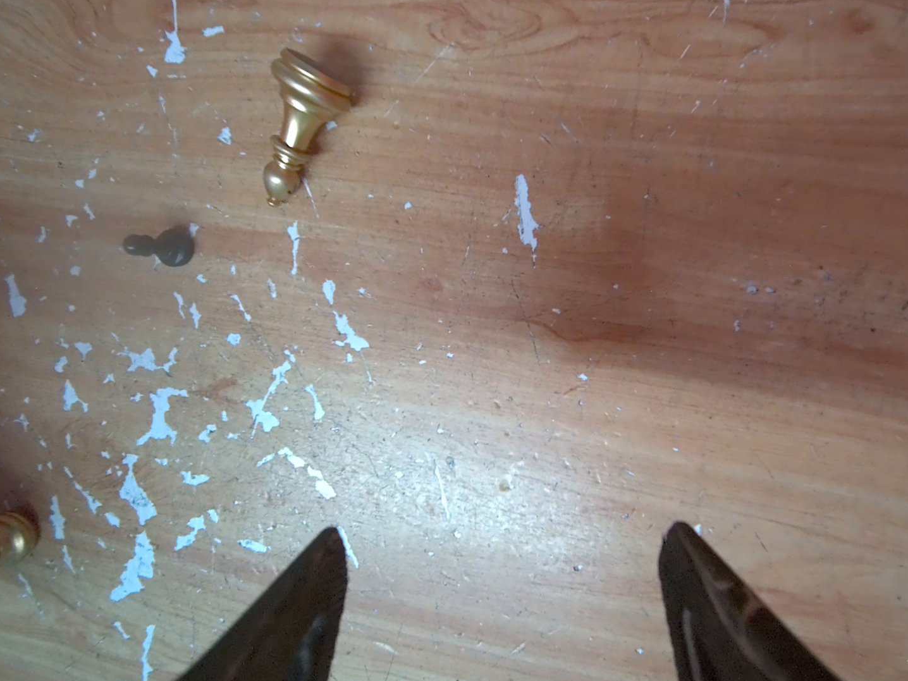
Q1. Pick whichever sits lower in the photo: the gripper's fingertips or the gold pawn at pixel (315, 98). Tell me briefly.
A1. The gripper's fingertips are lower in the photo.

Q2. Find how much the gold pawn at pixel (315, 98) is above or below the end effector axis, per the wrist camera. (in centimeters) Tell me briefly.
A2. That's 8.1 cm up, gripper frame.

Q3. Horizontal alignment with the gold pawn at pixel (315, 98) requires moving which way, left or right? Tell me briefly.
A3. Looks like left.

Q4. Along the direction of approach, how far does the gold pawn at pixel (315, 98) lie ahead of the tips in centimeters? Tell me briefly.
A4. Around 11.3 cm forward.

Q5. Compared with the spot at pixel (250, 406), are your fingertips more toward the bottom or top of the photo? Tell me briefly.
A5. The fingertips are nearer the bottom of the photo than the spot at pixel (250, 406).

